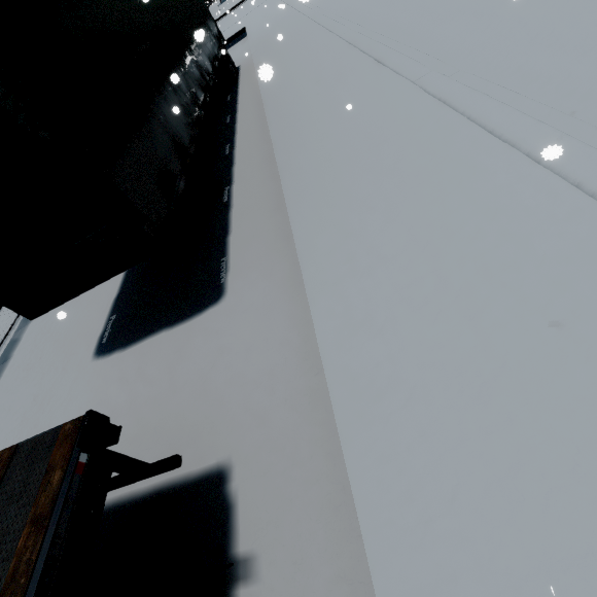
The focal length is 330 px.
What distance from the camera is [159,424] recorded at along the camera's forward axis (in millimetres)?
3998

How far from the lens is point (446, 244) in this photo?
3055 millimetres

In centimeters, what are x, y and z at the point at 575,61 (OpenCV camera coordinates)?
(346, -298, 415)

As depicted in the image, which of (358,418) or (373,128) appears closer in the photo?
(358,418)

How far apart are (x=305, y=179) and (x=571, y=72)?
349 cm

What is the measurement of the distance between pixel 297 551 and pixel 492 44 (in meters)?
7.35

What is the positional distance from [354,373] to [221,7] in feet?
187

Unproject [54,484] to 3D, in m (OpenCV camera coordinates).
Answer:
(-1.41, 1.06, 1.88)

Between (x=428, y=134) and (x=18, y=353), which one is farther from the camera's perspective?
(x=18, y=353)

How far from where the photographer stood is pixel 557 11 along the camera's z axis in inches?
198

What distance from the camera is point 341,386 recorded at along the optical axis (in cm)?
269

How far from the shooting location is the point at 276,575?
255 cm

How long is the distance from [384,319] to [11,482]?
2875mm

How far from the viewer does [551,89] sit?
4055mm

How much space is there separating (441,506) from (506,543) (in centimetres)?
32

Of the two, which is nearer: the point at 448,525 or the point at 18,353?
the point at 448,525

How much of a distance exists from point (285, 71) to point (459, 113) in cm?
687

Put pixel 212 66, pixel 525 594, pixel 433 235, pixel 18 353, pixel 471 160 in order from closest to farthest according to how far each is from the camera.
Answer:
pixel 525 594 < pixel 433 235 < pixel 471 160 < pixel 18 353 < pixel 212 66

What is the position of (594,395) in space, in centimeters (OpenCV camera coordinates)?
(169, 55, 196)

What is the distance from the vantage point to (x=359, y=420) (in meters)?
2.48

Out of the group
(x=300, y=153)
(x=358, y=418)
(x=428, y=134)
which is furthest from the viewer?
(x=300, y=153)

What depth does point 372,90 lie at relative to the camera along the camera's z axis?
5.76 metres

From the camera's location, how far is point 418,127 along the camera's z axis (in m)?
4.38
